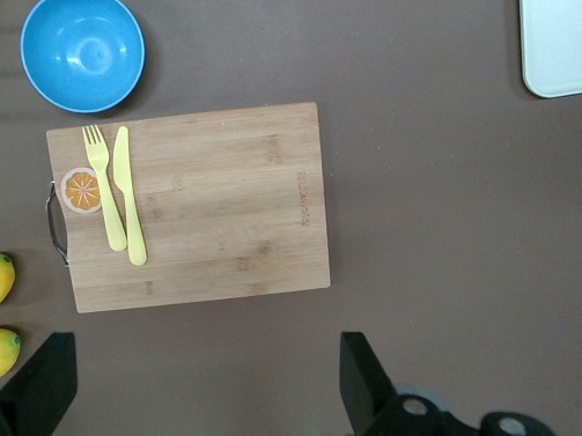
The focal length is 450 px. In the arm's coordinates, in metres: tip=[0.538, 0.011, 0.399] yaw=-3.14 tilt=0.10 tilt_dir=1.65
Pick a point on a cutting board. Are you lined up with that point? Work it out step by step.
Cutting board: at (229, 182)
Where the gripper would land: (226, 164)
Gap right in the image ≈ 0.003 m
Gap up in the image ≈ -0.022 m
Image right, in the arm's axes = (cos(yaw), sin(yaw)) = (cos(-3.14), sin(-3.14)) = (-1.000, -0.002)
Image up, in the arm's axes = (-sin(yaw), cos(yaw)) = (0.002, -1.000)
Move = gap right * image right + gap up * image up = 0.003 * (-1.000, -0.002) + (-0.022) * (0.002, -1.000) = (-0.003, 0.022) m
Goal = tip + move = (0.538, 0.011) + (-0.003, 0.022) = (0.535, 0.033) m
Distance to move = sqrt((-0.003)^2 + 0.022^2) = 0.022 m
Lined up (within 0.02 m)? 0.022 >= 0.02, so no
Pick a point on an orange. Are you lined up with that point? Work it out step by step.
Orange: at (80, 190)
Where the gripper would land: (226, 164)
Gap right in the image ≈ -0.179 m
Gap up in the image ≈ -0.028 m
Image right, in the arm's axes = (cos(yaw), sin(yaw)) = (cos(-3.14), sin(-3.14)) = (-1.000, -0.002)
Image up, in the arm's axes = (-sin(yaw), cos(yaw)) = (0.002, -1.000)
Move = gap right * image right + gap up * image up = -0.179 * (-1.000, -0.002) + (-0.028) * (0.002, -1.000) = (0.179, 0.028) m
Goal = tip + move = (0.538, 0.011) + (0.179, 0.028) = (0.717, 0.039) m
Distance to move = sqrt(0.179^2 + 0.028^2) = 0.181 m
Lined up (within 0.02 m)? 0.181 >= 0.02, so no
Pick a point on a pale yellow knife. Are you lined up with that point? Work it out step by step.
Pale yellow knife: at (122, 153)
Where the gripper would land: (226, 164)
Gap right in the image ≈ -0.126 m
Gap up in the image ≈ 0.016 m
Image right, in the arm's axes = (cos(yaw), sin(yaw)) = (cos(-3.14), sin(-3.14)) = (-1.000, -0.002)
Image up, in the arm's axes = (-sin(yaw), cos(yaw)) = (0.002, -1.000)
Move = gap right * image right + gap up * image up = -0.126 * (-1.000, -0.002) + 0.016 * (0.002, -1.000) = (0.126, -0.016) m
Goal = tip + move = (0.538, 0.011) + (0.126, -0.016) = (0.664, -0.005) m
Distance to move = sqrt(0.126^2 + (-0.016)^2) = 0.127 m
Lined up (within 0.02 m)? 0.127 >= 0.02, so no
